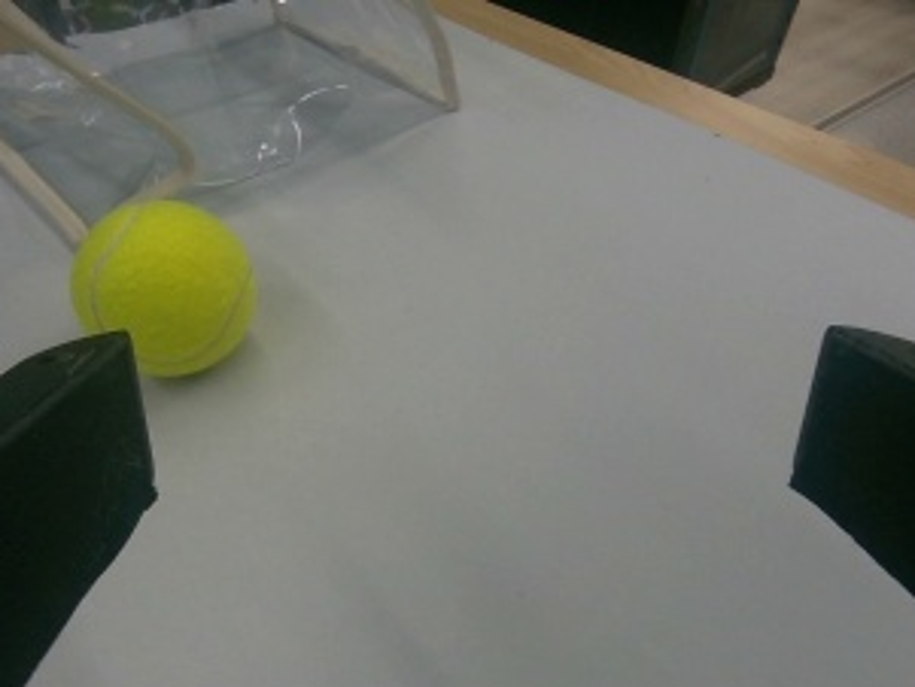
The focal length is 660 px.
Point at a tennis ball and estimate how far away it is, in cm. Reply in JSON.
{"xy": [162, 281], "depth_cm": 22.6}
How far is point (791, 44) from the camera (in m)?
2.171
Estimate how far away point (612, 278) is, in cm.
31.1
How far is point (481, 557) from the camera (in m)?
0.214
